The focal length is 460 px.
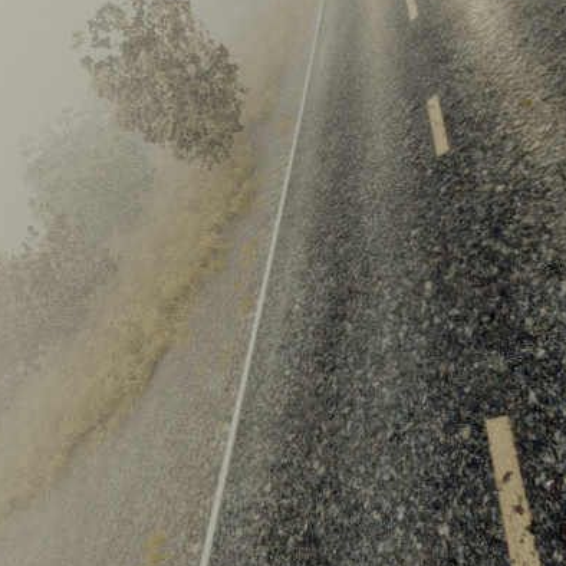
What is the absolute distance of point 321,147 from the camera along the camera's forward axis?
370 inches

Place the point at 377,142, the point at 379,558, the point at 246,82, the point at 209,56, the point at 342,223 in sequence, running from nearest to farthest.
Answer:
the point at 379,558 < the point at 342,223 < the point at 377,142 < the point at 209,56 < the point at 246,82

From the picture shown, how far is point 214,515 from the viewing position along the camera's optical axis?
5899 millimetres

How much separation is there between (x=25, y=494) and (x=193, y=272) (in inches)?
295

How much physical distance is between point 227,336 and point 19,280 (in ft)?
40.3

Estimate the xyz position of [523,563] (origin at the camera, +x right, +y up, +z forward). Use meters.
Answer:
(1.42, -1.65, 3.24)

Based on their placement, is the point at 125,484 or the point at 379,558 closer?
the point at 379,558

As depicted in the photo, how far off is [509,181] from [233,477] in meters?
4.61

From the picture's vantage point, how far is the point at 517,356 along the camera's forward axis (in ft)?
12.8

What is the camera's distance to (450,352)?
4395mm

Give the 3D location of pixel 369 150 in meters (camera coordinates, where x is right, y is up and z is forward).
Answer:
(1.42, 2.24, 7.59)

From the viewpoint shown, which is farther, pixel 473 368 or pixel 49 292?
pixel 49 292

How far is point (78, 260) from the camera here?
1756cm

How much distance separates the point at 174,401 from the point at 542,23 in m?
8.21

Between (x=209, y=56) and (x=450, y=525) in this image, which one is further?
(x=209, y=56)

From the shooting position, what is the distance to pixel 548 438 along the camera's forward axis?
11.4ft

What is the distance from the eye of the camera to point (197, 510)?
6477mm

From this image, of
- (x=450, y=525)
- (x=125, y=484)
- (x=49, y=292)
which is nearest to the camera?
(x=450, y=525)

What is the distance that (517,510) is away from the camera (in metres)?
3.40

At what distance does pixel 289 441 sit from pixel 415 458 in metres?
1.70

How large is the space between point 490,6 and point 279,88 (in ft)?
32.9

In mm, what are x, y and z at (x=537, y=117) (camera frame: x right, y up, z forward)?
(2736, 1828, 5085)

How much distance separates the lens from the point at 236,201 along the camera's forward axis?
11475 millimetres
